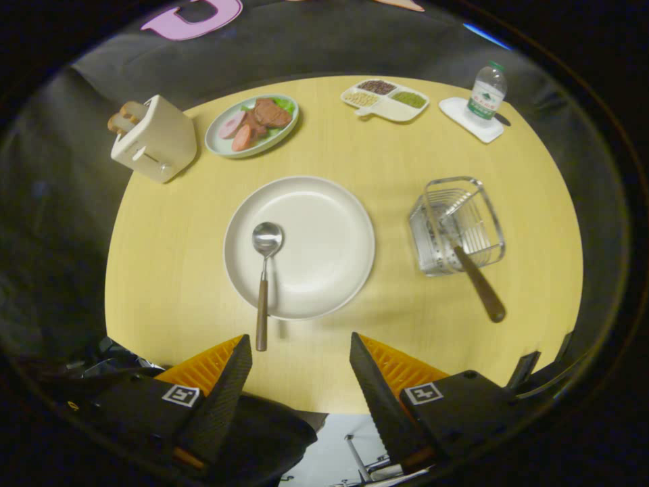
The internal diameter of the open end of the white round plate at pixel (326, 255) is 20.0 centimetres.
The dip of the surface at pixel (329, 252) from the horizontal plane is 3°.
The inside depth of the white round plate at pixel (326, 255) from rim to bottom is 2.3 centimetres.
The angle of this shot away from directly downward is 16°.
